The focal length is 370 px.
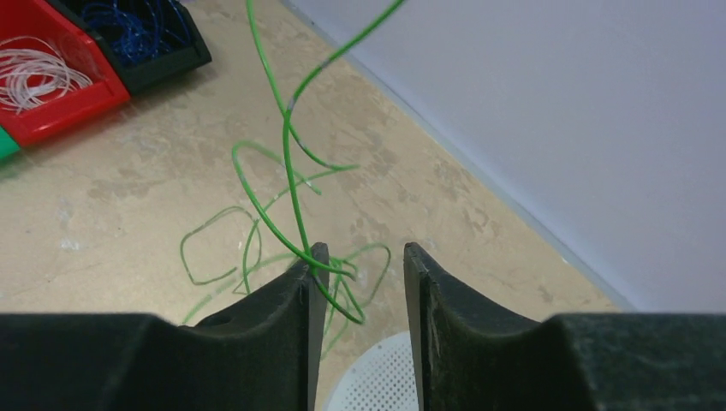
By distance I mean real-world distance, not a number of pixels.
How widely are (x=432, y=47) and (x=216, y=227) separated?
0.389 m

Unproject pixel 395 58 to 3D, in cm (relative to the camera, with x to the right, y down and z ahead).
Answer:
(4.2, -24.7, 59.8)

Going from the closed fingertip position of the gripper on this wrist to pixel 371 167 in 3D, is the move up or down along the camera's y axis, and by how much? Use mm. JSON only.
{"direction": "up", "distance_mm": 76}

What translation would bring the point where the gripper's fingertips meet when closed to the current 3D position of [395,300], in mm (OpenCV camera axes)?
(30, 84, 267)

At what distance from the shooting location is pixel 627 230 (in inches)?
18.52

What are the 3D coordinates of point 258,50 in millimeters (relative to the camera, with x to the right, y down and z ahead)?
(-173, -249, 572)

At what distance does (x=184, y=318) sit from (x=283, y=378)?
332 millimetres

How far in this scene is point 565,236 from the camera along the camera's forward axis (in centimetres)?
52.9

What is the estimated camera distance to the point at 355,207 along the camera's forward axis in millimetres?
471

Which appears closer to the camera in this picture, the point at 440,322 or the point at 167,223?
the point at 440,322

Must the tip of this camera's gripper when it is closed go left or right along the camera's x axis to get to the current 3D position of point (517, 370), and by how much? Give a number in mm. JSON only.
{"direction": "right", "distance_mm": 20}

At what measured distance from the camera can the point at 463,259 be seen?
0.467 m

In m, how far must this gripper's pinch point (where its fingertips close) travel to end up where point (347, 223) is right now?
0.306

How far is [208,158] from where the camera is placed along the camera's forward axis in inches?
17.98

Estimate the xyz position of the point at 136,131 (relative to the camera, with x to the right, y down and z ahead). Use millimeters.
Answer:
(-287, -99, 453)

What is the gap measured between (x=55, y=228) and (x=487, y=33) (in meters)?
0.539

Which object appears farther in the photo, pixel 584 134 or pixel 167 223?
pixel 584 134

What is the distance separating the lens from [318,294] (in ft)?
0.385

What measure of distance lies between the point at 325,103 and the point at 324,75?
0.204ft

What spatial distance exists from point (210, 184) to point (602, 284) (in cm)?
52.9

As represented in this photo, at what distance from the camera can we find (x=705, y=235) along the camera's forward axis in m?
0.411

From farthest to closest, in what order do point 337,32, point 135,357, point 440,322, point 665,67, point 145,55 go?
point 337,32 → point 145,55 → point 665,67 → point 440,322 → point 135,357

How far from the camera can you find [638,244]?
46.8cm

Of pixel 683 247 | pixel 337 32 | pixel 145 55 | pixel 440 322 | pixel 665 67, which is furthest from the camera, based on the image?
pixel 337 32

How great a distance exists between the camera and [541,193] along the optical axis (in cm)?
53.2

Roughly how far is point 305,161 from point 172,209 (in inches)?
6.63
